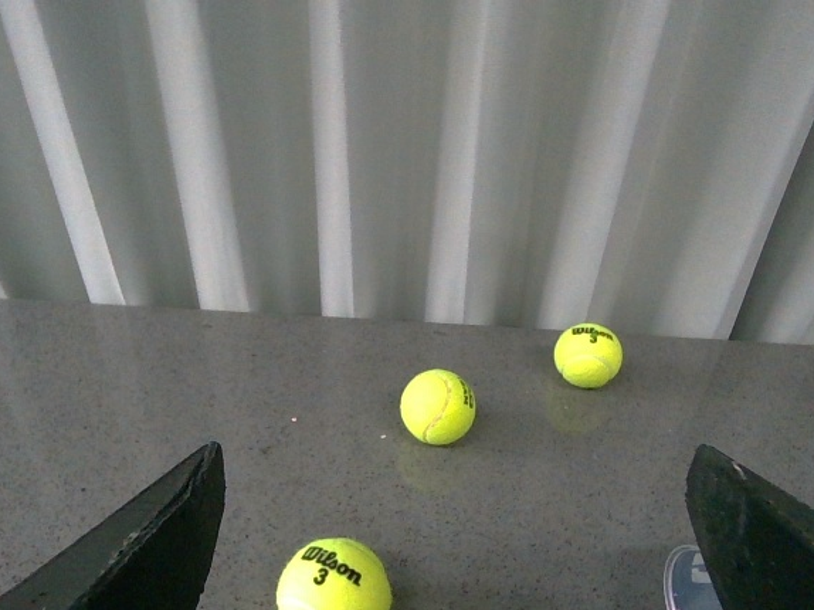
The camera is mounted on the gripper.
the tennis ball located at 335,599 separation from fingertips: 24.8 cm.
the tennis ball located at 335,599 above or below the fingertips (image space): Below.
